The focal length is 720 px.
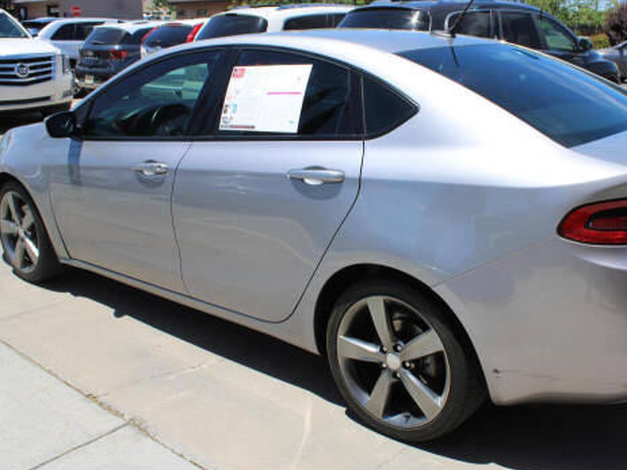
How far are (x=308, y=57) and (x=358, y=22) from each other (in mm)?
7059

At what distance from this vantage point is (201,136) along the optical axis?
138 inches

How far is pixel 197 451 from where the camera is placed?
9.71 feet

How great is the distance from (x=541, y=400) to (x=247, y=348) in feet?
5.91

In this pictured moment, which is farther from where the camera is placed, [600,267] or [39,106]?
[39,106]

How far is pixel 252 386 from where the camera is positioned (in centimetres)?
349

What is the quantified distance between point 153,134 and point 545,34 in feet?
23.9

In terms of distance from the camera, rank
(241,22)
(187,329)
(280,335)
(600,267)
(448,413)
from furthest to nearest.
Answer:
(241,22)
(187,329)
(280,335)
(448,413)
(600,267)

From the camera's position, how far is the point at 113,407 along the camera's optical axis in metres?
3.32

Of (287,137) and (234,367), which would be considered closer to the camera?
(287,137)

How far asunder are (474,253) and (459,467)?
0.88 meters

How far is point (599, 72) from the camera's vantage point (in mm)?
9814

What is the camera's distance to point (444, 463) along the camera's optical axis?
2.79 m

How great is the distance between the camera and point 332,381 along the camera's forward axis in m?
3.53

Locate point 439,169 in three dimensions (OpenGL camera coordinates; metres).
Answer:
(0.46, 0.24, -2.58)

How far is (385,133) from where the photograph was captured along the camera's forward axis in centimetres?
281

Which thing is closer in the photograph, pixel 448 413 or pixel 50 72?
pixel 448 413

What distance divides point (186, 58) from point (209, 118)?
0.46m

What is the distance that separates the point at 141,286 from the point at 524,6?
7.44 m

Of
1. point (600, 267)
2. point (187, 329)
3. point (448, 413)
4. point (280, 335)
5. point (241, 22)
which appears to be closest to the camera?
point (600, 267)

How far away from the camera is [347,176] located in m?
2.83

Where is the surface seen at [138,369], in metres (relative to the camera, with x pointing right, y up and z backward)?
(-0.87, -0.67, -3.70)

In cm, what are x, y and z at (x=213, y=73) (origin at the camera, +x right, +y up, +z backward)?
(-49, 79, -355)
